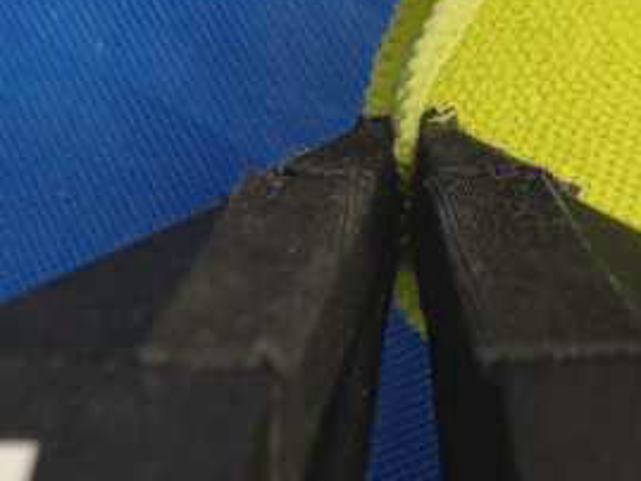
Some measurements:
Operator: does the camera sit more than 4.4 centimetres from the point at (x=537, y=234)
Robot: Yes
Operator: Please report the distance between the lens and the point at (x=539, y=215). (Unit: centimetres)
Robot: Approximately 11.1 centimetres
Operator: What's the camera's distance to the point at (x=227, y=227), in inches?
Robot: Approximately 4.2 inches
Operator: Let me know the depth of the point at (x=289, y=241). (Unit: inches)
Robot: Approximately 4.1 inches
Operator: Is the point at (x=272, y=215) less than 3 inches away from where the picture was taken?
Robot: No
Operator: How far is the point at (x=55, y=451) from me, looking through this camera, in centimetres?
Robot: Approximately 7.4 centimetres
